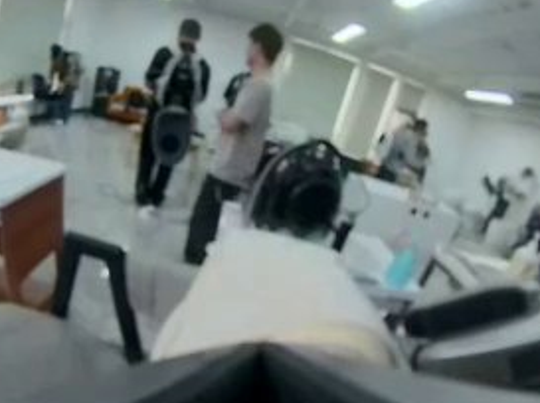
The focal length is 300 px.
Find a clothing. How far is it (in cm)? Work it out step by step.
Pixel: (238, 155)
Edge pixels: (230, 182), (259, 77)
Size in the image = sqrt((259 - 230)^2 + (182 - 77)^2) = 109 px
Actual size ≈ 57.8 cm
Depth = focal length * actual size / size in the image = 300 * 57.8 / 109 = 159.1 cm
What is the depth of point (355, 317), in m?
0.188
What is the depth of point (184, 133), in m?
2.299
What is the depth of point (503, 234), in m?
4.246
